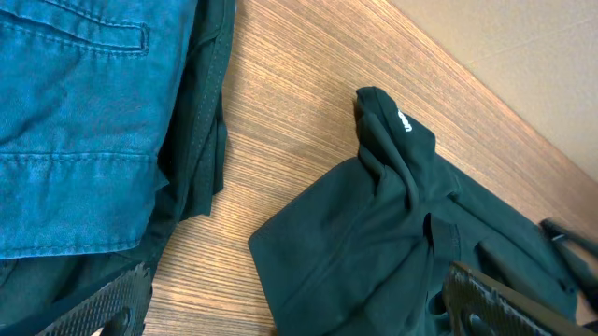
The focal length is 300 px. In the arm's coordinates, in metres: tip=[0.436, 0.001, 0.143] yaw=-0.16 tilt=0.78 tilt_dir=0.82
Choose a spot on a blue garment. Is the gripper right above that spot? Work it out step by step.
Blue garment: pixel (94, 52)
Spot straight below the gripper: (197, 241)
Error right in the image ≈ -0.068 m
Error up in the image ≈ 0.090 m
Image right, in the arm's axes = (cos(yaw), sin(yaw)) = (cos(-0.16), sin(-0.16)) = (0.987, -0.159)
Image up, in the arm's axes = (-sin(yaw), cos(yaw)) = (0.159, 0.987)
Move = error right * image right + error up * image up = -0.068 * (0.987, -0.159) + 0.090 * (0.159, 0.987) = (-0.053, 0.100) m
New position = tip + move = (0.436, 0.001) + (-0.053, 0.100) = (0.383, 0.101) m
Distance to move = sqrt((-0.053)^2 + 0.100^2) = 0.113 m
Lined up (within 0.02 m)? 0.113 >= 0.02, so no
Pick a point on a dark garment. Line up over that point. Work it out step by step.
Dark garment: pixel (356, 250)
Spot straight below the gripper: (197, 241)
Error right in the image ≈ 0.134 m
Error up in the image ≈ -0.009 m
Image right, in the arm's axes = (cos(yaw), sin(yaw)) = (cos(-0.16), sin(-0.16)) = (0.987, -0.159)
Image up, in the arm's axes = (-sin(yaw), cos(yaw)) = (0.159, 0.987)
Move = error right * image right + error up * image up = 0.134 * (0.987, -0.159) + (-0.009) * (0.159, 0.987) = (0.131, -0.030) m
New position = tip + move = (0.436, 0.001) + (0.131, -0.030) = (0.567, -0.029) m
Distance to move = sqrt(0.131^2 + (-0.030)^2) = 0.134 m
Lined up already (within 0.02 m)? 0.134 >= 0.02, so no
